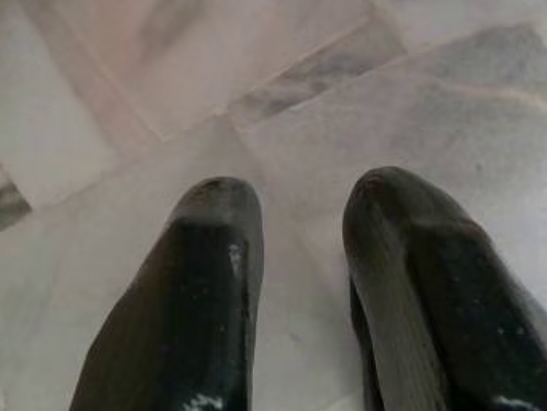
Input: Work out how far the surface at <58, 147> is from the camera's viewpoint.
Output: 0.714 m
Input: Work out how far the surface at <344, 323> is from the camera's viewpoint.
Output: 0.679 m
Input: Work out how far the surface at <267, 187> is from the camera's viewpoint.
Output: 0.693 m
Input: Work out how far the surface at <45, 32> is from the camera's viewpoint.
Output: 0.719 m
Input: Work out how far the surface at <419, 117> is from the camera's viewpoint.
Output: 0.681 m
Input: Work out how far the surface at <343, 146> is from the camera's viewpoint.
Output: 0.687 m
